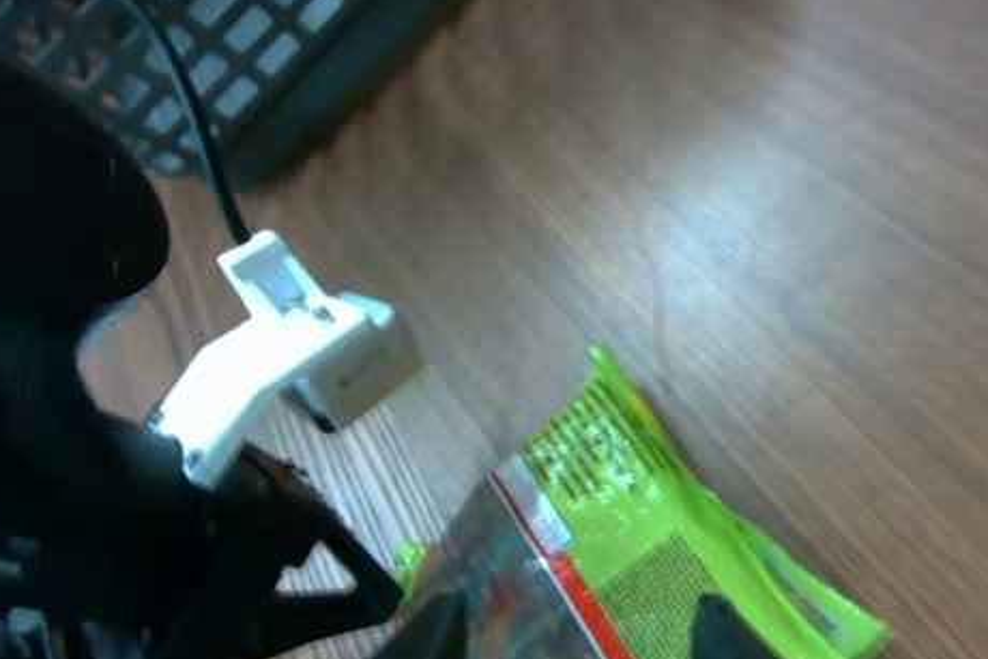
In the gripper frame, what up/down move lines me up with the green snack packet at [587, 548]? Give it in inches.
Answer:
In the gripper frame, the vertical correction needed to align with the green snack packet at [587, 548] is 3.7 inches down.
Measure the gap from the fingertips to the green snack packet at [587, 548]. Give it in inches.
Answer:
The fingertips are 6.4 inches from the green snack packet at [587, 548].
